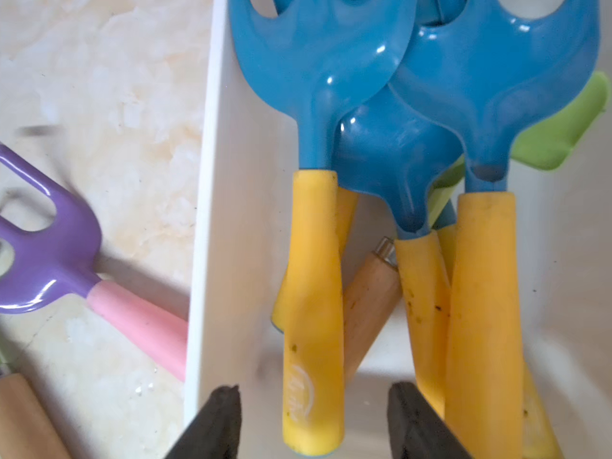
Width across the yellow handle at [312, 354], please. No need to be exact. Roughly 2 cm.
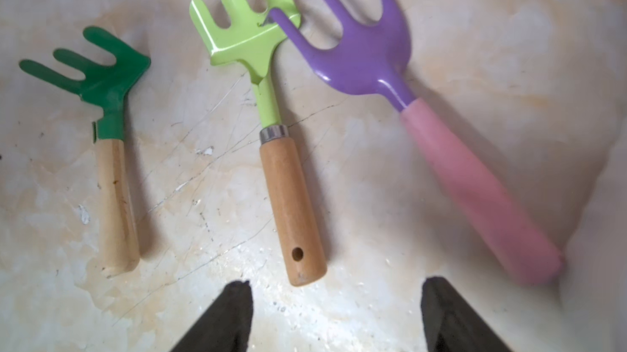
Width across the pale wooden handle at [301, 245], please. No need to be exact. Roughly 2 cm.
